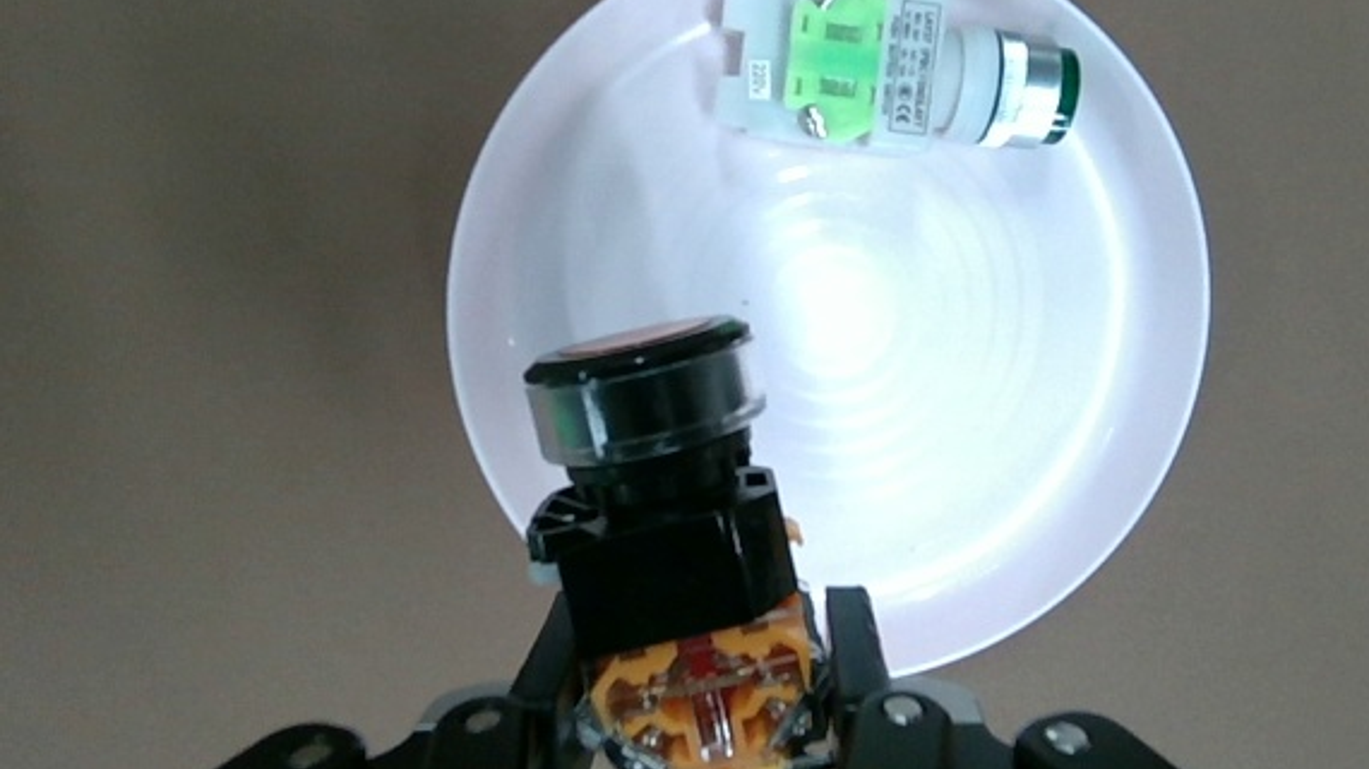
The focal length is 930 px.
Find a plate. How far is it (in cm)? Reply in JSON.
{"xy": [978, 318], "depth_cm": 24.1}
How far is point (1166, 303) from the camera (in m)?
0.24
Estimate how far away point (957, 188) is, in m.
0.24
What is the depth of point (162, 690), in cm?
23.5
